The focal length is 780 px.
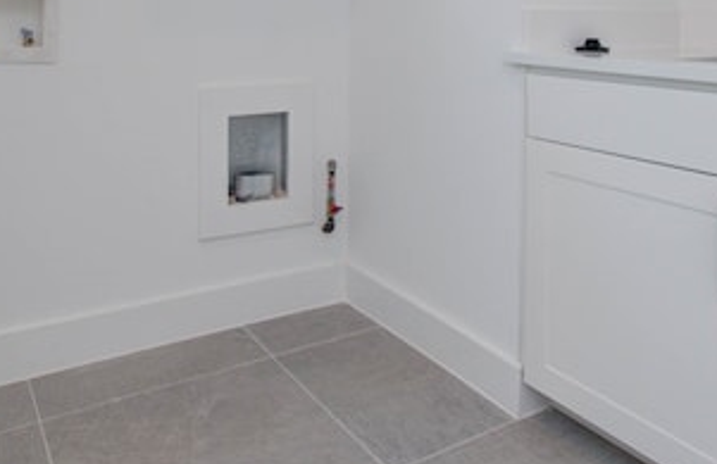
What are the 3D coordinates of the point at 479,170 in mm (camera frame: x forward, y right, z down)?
(2051, 322, -166)

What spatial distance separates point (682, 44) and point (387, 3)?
0.87 m

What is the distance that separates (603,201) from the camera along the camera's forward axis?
1.68 metres

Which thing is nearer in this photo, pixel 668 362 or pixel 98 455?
pixel 668 362

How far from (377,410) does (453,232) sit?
520mm

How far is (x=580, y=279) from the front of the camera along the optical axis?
1.76 m

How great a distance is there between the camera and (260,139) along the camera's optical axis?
8.48ft

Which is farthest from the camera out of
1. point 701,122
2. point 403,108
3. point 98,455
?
point 403,108

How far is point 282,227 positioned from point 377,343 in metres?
0.50

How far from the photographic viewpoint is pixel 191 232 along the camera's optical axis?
2439 millimetres

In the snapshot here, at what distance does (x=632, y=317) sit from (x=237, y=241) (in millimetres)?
1313

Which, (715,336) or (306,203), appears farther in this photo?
(306,203)

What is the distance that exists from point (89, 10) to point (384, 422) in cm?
136

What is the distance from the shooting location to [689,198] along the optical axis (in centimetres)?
148

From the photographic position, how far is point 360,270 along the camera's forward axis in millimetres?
2658

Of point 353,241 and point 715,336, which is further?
point 353,241

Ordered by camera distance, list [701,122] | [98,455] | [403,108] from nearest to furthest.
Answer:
[701,122] → [98,455] → [403,108]

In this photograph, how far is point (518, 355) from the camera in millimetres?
1989

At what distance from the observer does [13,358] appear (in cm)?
222

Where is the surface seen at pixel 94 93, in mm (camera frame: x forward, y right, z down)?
(2205, -741, -392)

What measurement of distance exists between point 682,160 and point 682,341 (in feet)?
1.16

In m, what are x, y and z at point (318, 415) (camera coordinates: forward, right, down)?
(2.02, -0.10, 0.45)

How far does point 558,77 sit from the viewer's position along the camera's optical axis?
5.73ft
